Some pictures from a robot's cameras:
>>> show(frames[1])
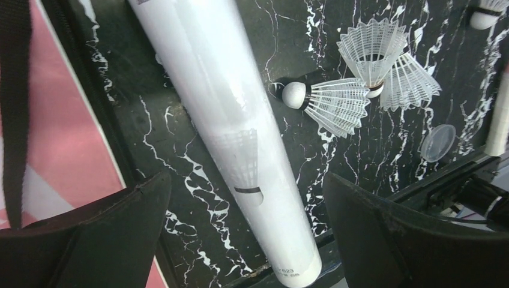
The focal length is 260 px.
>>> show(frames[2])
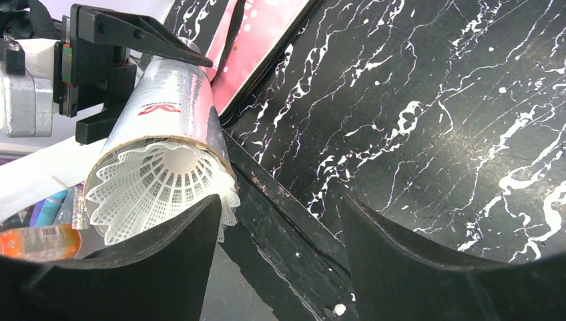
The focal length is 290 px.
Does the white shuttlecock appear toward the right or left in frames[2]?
left
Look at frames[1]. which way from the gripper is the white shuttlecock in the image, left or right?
right
